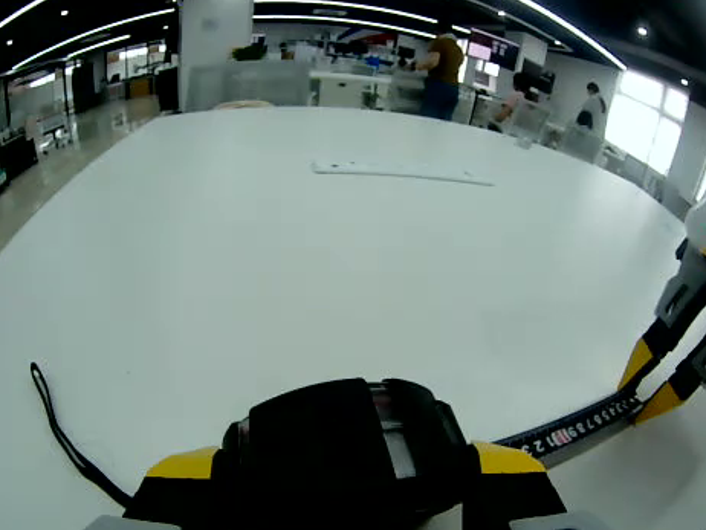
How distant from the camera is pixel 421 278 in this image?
26.8cm

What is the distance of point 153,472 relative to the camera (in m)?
0.069

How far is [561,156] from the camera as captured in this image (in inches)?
40.93

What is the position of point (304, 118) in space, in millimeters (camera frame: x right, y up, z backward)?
(-123, 374, -763)

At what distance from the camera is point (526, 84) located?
2.607 metres

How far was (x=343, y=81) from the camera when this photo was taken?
8.756 ft

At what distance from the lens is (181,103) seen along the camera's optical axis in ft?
14.085

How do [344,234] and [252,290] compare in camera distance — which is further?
[344,234]

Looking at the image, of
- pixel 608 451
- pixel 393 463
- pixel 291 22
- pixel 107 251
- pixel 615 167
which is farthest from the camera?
pixel 291 22

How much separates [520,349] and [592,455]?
0.324ft

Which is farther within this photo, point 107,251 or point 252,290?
point 107,251

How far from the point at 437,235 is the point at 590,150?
156.04 inches

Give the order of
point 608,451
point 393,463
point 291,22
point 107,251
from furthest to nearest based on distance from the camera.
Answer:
point 291,22
point 107,251
point 608,451
point 393,463

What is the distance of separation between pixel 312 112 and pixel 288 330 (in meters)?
0.791

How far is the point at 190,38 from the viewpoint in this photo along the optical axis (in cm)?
374.2

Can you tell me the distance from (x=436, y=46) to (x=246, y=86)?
2.011 metres

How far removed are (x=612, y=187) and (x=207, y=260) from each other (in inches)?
48.96

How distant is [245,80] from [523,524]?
1225 millimetres

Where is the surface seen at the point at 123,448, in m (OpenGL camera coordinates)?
(-0.124, -0.093, -0.120)

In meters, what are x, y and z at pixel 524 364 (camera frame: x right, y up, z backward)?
(0.123, -0.069, -0.201)

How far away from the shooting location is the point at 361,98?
2.788 meters

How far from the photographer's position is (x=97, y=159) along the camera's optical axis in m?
0.486

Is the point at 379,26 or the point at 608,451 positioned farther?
the point at 379,26
